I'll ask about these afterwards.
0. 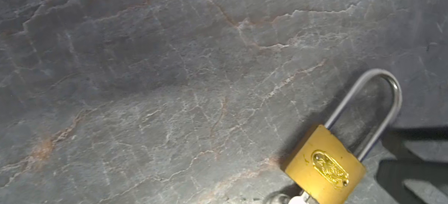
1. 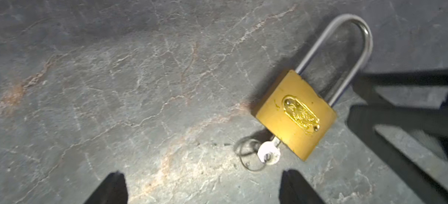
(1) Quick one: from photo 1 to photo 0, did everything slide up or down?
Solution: Down
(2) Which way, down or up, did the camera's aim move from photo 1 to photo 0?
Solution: Up
